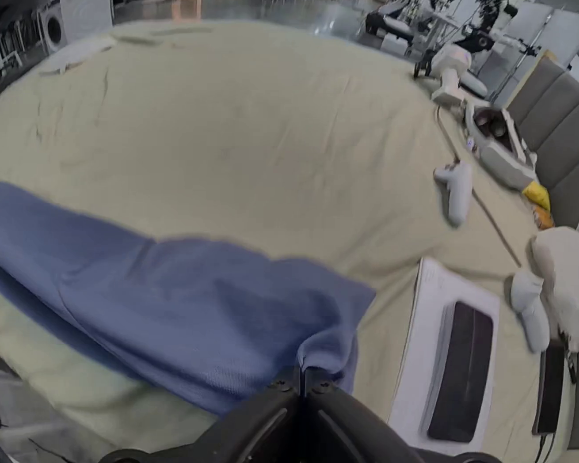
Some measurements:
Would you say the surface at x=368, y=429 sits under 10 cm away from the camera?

Yes

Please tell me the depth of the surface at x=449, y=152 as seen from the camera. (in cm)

Its depth is about 41.5 cm.

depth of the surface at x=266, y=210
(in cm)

27.3 cm, roughly.

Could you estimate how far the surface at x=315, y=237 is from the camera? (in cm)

26.4 cm or so.

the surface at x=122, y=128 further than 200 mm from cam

Yes

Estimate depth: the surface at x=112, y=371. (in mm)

Approximately 158 mm.

